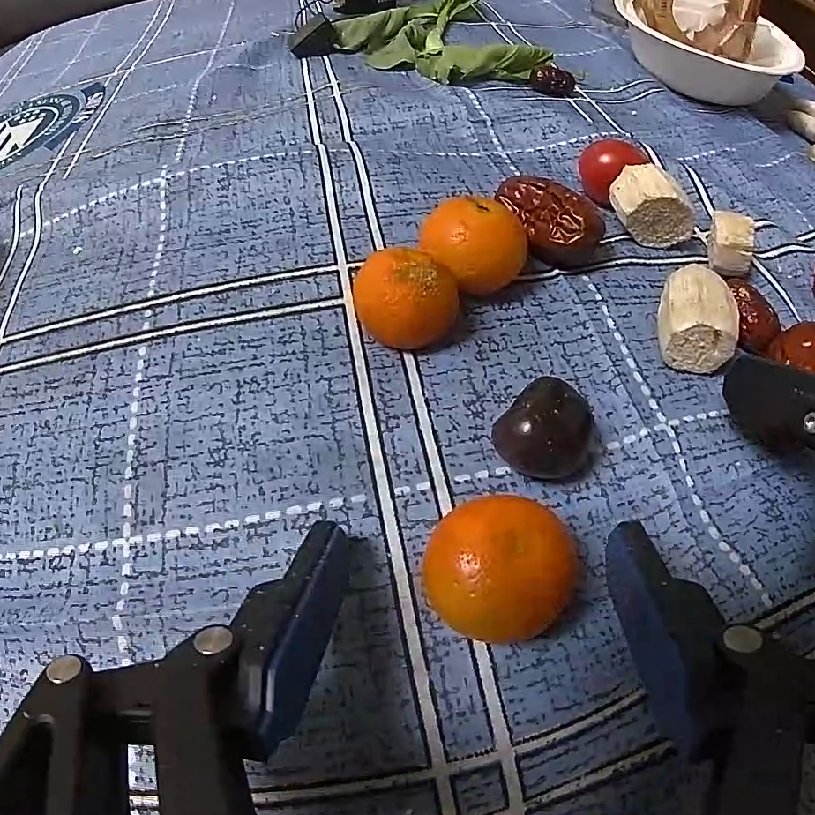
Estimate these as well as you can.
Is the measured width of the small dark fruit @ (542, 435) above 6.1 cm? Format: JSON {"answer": false}
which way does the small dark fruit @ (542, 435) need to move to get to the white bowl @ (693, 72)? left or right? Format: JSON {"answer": "right"}
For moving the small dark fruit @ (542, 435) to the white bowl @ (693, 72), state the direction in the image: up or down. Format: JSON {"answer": "up"}
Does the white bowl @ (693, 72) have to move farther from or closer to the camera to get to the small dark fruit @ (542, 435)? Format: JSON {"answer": "closer"}
